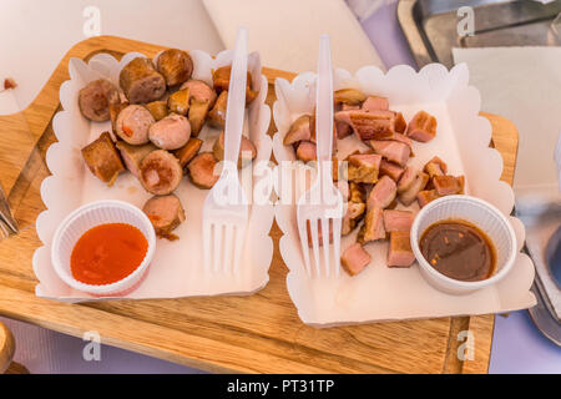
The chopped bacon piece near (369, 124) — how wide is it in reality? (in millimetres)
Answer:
19
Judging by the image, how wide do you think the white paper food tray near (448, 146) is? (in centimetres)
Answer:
14.8
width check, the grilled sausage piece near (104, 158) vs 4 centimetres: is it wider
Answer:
No
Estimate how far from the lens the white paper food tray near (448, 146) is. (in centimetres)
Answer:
56.4
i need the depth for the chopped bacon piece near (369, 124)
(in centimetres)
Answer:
54.9
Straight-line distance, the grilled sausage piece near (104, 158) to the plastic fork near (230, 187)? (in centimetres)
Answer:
8.6
